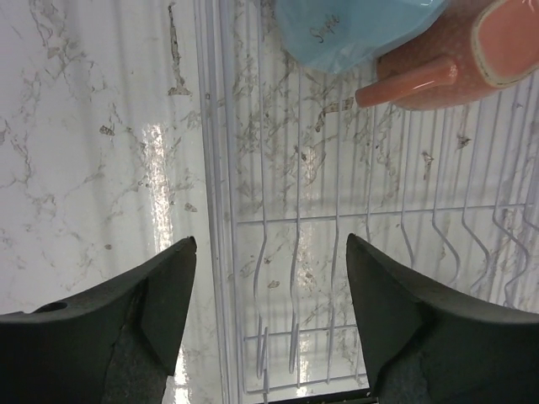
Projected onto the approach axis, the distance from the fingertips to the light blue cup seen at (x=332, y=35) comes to 0.125 m.
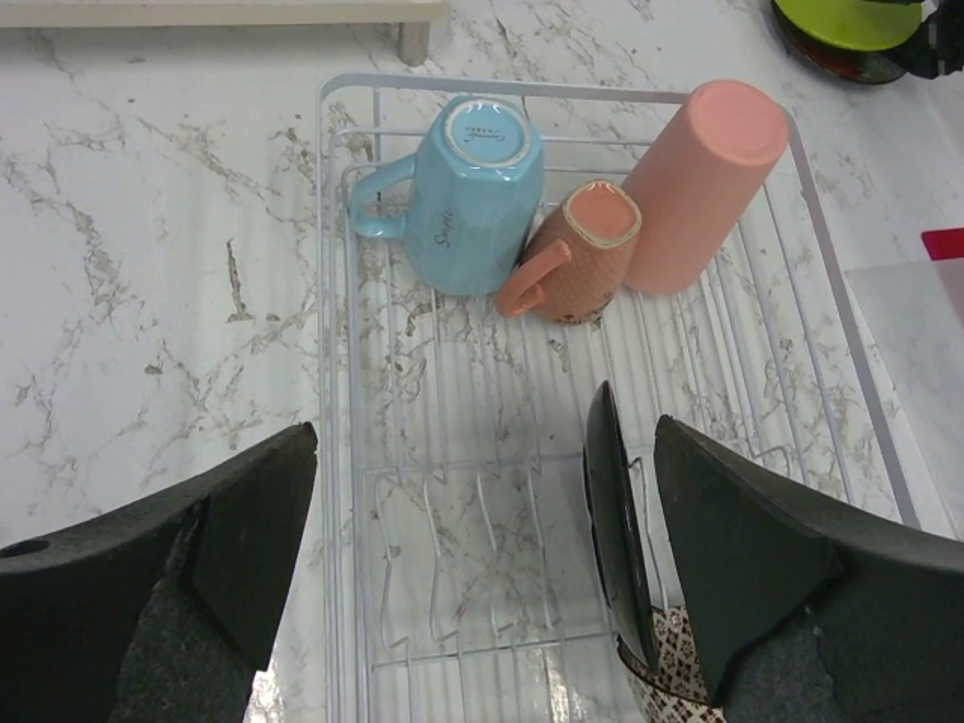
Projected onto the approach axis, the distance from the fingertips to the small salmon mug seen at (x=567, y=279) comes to 0.188 m.
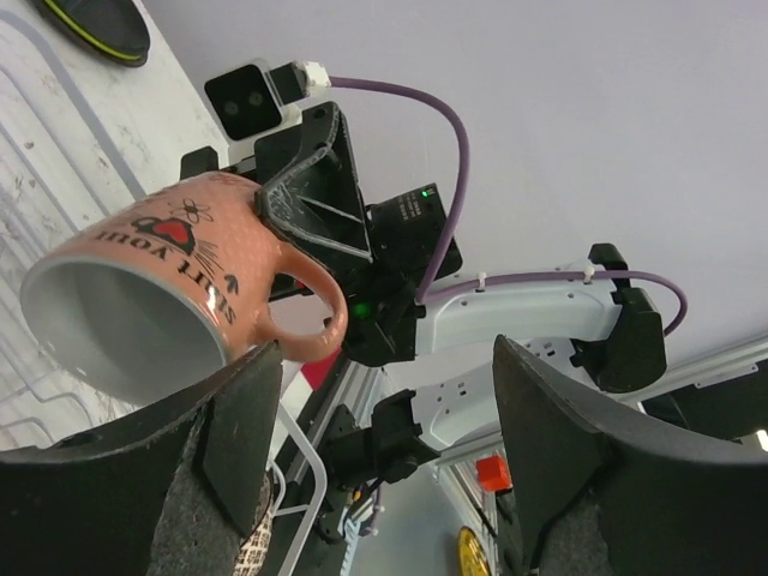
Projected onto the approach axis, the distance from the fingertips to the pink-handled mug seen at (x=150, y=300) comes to 0.026 m.
